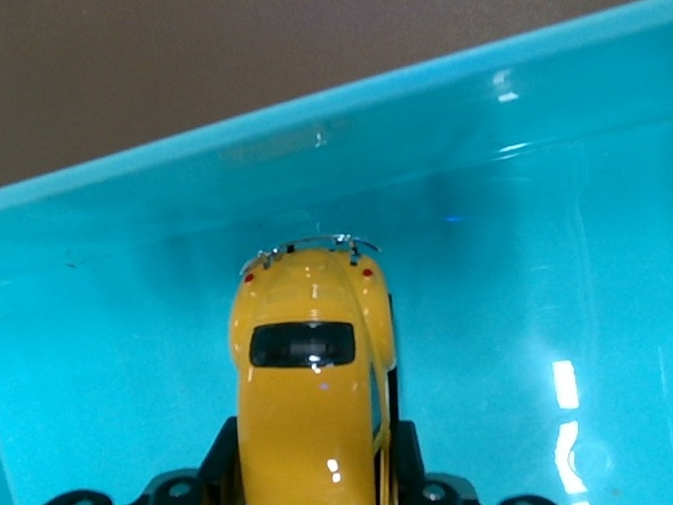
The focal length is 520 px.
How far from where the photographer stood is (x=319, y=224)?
7.59 inches

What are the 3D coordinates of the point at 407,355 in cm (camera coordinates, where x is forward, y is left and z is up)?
(19.0, -2.6, -3.8)

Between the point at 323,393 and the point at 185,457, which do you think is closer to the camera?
the point at 323,393

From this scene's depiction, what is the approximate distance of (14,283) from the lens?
0.23 metres

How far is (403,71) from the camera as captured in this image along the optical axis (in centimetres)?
10.1

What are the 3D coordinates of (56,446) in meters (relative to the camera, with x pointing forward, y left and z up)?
(0.233, 0.125, -0.087)

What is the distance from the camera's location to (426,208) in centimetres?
18.3

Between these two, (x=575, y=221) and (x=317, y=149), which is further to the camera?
(x=575, y=221)

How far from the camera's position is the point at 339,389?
0.425 feet

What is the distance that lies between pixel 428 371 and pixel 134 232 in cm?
11.9

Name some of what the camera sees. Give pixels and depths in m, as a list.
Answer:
- car (309, 407): 0.130 m
- bin floor (570, 339): 0.176 m

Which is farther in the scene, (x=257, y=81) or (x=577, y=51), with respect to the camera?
(x=257, y=81)

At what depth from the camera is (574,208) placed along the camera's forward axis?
17.1cm

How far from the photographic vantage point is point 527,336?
7.05 inches

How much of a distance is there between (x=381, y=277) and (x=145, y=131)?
11.9 centimetres

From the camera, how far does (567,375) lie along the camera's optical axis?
0.18 metres

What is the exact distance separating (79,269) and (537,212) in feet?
0.60

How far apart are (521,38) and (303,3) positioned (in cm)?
11.3
